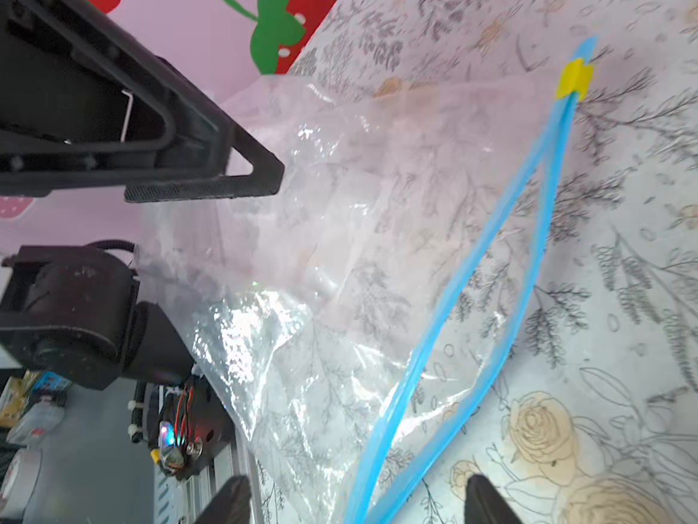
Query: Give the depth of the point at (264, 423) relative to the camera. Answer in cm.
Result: Around 29.0cm.
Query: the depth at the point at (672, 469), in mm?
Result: Around 131mm.
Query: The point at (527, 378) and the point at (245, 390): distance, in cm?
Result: Around 21.7cm.
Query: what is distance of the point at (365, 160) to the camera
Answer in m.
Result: Around 0.317m.
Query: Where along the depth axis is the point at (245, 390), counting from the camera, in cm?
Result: Around 31.3cm.
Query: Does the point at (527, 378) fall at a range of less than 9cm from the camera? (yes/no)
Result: No.
